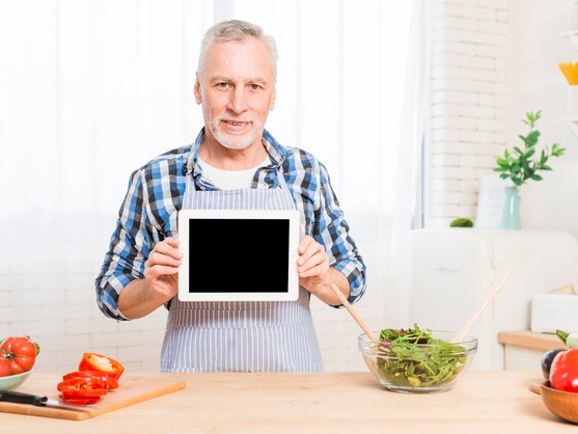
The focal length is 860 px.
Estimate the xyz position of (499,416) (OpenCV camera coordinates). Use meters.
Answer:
(0.45, 0.42, 1.82)

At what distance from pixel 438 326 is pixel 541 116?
4.27 ft

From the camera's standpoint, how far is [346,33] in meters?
4.47

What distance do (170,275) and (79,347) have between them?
1745 mm

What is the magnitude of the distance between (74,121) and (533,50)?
2.50 metres

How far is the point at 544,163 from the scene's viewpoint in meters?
4.42

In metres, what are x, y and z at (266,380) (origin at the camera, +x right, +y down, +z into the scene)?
(-0.06, 0.41, 2.15)

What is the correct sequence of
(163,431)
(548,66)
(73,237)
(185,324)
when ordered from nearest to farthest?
(163,431) → (185,324) → (73,237) → (548,66)

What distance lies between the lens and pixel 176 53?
407cm

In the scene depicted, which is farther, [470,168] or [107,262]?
[470,168]

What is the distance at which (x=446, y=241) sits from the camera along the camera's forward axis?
417 centimetres

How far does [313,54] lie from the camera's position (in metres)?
4.39

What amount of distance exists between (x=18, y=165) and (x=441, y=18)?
7.85ft

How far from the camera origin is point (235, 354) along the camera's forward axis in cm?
254

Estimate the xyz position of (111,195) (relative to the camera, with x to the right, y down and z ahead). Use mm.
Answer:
(-815, -98, 3944)

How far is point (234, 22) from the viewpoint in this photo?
2.64 m

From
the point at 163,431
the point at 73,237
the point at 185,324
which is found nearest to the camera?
the point at 163,431

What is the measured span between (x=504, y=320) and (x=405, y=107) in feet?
4.15

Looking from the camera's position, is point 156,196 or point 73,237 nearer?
point 156,196

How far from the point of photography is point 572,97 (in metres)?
4.03

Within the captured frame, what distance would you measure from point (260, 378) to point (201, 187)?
2.33 feet

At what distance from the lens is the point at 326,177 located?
2846mm

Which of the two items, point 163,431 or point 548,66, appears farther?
point 548,66
